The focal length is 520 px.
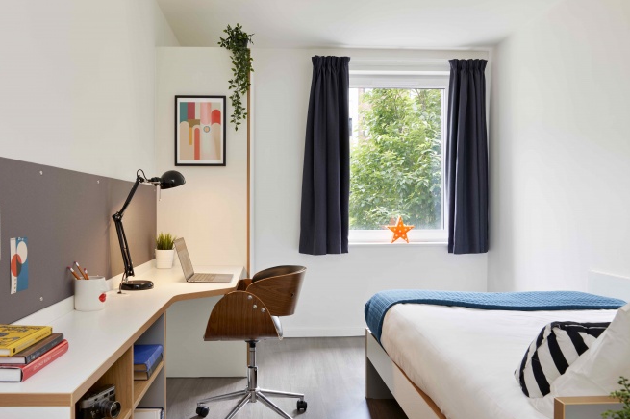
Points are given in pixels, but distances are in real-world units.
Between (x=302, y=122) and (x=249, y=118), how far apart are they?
101 cm

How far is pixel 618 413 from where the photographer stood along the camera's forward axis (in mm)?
988

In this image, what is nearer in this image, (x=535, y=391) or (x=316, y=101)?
(x=535, y=391)

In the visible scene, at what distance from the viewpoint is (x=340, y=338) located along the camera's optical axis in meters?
4.65

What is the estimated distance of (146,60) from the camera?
3374 mm

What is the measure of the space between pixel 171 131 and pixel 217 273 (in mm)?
1126

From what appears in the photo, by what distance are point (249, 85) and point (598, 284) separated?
2635 mm

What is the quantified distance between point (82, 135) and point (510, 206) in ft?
11.6

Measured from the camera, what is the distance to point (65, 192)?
6.85 ft

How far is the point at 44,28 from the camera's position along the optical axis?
1.87m

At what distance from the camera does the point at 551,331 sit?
160 cm

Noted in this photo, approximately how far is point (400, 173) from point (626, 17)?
2.27 metres

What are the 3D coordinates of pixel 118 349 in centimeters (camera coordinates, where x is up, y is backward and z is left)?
(-42, -151, 58)

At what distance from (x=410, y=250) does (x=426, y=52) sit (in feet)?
5.98

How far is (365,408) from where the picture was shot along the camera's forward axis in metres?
2.99

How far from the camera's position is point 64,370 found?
130 centimetres

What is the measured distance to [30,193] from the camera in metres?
1.77

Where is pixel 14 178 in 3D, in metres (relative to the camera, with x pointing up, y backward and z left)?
(0.10, -1.66, 0.99)

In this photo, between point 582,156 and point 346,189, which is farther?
point 346,189

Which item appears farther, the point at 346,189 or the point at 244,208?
the point at 346,189

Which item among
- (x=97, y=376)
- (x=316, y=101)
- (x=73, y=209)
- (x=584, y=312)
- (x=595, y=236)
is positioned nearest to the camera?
(x=97, y=376)

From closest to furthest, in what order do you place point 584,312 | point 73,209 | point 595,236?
point 73,209 < point 584,312 < point 595,236

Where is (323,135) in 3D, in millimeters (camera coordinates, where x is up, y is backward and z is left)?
(653, -4552, -74)
